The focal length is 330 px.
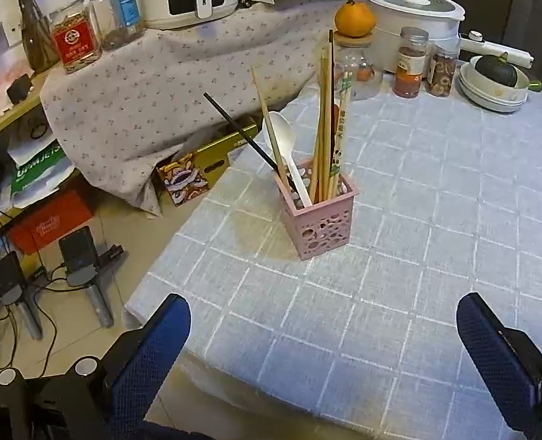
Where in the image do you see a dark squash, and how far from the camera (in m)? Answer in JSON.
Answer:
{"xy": [496, 68], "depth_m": 0.514}

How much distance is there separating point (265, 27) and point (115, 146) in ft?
1.490

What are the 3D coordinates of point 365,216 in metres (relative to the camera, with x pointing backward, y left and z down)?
(-0.449, -0.133, -0.005)

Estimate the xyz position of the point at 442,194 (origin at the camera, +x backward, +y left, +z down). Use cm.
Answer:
(-45.5, -26.2, -3.9)

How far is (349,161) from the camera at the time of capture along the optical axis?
518 millimetres

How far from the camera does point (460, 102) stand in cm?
59.8

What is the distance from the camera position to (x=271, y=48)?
75.6 centimetres

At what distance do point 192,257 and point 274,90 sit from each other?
0.544 m

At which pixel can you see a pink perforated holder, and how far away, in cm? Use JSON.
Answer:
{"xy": [320, 214], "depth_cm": 35.7}

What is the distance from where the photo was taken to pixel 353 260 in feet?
1.346

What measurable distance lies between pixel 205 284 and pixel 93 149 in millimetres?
482

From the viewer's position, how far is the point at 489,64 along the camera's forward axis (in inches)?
20.61

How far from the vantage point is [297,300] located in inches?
15.25

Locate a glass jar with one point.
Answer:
(357, 77)

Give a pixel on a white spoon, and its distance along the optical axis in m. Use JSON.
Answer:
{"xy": [286, 152], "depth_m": 0.379}

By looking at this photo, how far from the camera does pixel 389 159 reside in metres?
0.514

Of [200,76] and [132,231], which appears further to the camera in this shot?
[132,231]

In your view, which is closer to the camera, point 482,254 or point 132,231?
point 482,254

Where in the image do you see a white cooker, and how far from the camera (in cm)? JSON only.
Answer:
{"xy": [416, 19], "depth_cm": 53.4}

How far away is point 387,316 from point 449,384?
0.113m

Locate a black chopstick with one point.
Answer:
(240, 136)

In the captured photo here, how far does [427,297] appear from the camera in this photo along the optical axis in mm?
363

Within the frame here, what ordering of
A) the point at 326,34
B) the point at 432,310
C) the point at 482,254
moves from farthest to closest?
the point at 326,34
the point at 482,254
the point at 432,310
